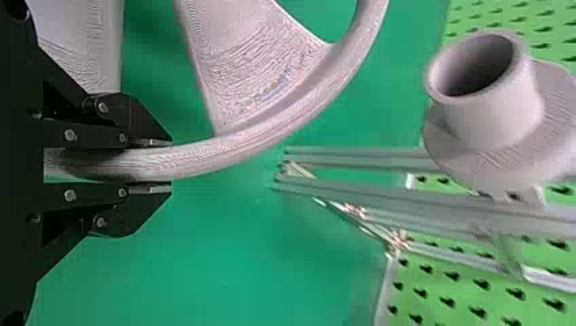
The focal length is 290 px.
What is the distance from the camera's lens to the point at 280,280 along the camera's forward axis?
16.60 inches

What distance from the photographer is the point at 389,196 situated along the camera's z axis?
0.287 meters

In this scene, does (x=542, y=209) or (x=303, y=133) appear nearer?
(x=542, y=209)

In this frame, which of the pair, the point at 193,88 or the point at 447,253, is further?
the point at 447,253

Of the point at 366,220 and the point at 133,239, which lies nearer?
the point at 133,239

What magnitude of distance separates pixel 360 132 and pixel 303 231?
0.739 ft

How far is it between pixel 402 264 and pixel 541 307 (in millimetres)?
248

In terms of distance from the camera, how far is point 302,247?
45.1cm

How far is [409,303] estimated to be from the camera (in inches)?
24.81

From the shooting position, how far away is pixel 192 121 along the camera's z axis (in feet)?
1.021

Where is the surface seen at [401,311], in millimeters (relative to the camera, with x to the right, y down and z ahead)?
(244, 317, 632)

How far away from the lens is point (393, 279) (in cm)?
66.8

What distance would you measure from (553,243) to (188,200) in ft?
2.113

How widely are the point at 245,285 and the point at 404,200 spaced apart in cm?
22.8

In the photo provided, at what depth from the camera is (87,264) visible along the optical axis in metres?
0.251

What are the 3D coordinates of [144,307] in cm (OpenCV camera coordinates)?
(-14.3, 14.1, 28.8)

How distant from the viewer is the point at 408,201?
27.6 centimetres

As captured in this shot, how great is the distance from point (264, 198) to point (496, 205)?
9.99 inches

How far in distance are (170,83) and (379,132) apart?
0.442 metres

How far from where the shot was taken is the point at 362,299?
0.584 m

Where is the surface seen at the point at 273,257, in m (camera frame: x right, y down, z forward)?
(-0.022, 0.128, 0.410)

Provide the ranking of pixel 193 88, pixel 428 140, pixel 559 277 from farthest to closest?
pixel 559 277 > pixel 193 88 > pixel 428 140

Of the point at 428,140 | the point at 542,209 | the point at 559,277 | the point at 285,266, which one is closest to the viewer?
the point at 428,140
